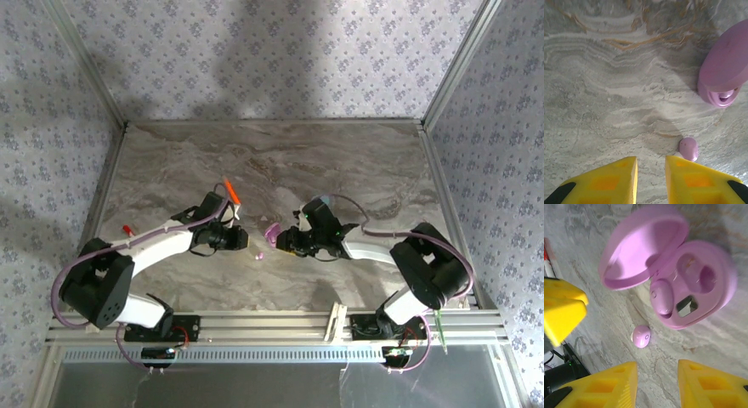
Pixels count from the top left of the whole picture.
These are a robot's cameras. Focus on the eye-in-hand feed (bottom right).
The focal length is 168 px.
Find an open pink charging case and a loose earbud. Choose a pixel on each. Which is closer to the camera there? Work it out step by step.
Open pink charging case: at (698, 283), depth: about 8.6 cm
Loose earbud: at (641, 335), depth: about 14.7 cm
Comparison: 8.6 < 14.7
Closer to the camera: open pink charging case
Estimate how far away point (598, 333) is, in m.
0.26
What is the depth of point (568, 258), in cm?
29.7
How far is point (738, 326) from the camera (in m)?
0.09
